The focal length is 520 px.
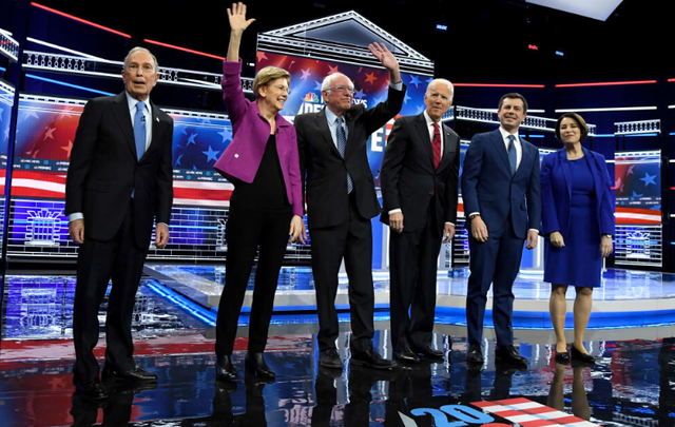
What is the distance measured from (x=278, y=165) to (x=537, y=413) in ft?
5.09

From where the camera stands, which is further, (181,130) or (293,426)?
(181,130)

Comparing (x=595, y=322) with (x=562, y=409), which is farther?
(x=595, y=322)

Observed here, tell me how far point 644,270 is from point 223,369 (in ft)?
42.7

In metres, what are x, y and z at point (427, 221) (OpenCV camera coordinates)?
(0.52, 0.05, 2.97)

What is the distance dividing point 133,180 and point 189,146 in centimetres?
815

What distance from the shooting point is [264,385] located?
7.73 feet

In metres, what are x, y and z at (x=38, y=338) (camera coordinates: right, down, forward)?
(-1.91, 0.80, 3.29)

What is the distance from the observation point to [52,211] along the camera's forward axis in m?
9.09

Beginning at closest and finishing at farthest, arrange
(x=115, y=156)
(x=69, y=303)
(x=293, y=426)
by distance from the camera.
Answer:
1. (x=293, y=426)
2. (x=115, y=156)
3. (x=69, y=303)

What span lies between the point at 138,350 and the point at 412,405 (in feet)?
5.86

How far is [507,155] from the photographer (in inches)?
122

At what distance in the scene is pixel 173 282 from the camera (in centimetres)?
657

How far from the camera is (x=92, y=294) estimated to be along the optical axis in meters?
2.20

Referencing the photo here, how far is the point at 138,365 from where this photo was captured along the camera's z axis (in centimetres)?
271

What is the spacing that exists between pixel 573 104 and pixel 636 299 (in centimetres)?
1034

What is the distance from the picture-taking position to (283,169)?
246cm

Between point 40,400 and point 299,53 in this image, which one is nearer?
point 40,400

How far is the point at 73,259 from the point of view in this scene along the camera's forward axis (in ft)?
30.5

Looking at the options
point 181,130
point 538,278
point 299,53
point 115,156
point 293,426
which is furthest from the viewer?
point 181,130

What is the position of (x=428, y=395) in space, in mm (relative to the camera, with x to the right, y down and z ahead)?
(399, 798, 2256)

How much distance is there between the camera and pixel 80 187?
218 cm

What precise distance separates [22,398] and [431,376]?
71.4 inches
